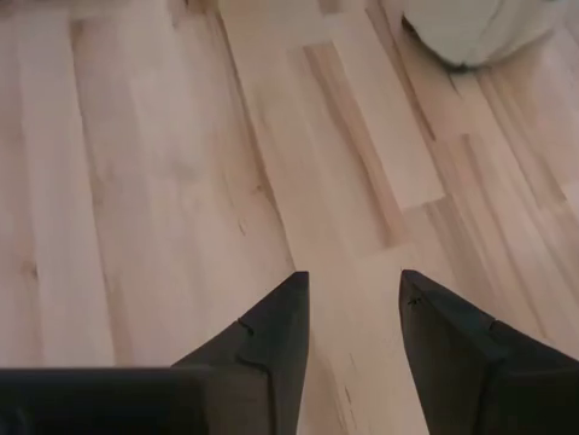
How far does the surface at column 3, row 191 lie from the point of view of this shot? 32.8 centimeters
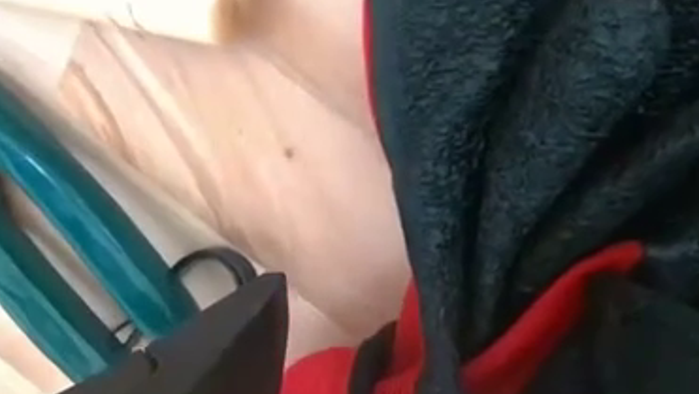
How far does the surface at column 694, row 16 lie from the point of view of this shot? 8.3 centimeters
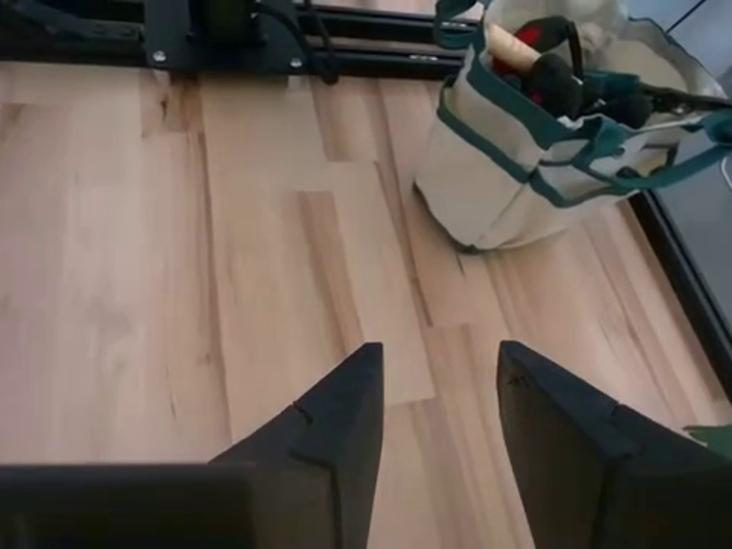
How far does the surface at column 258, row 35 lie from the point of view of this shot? 42.3 centimeters
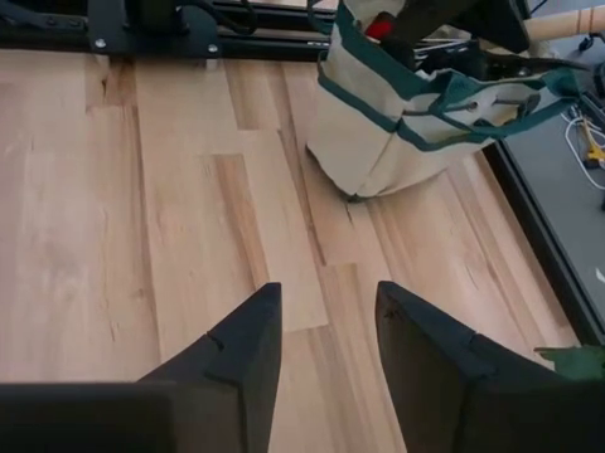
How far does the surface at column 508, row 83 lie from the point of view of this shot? 30.6 centimeters
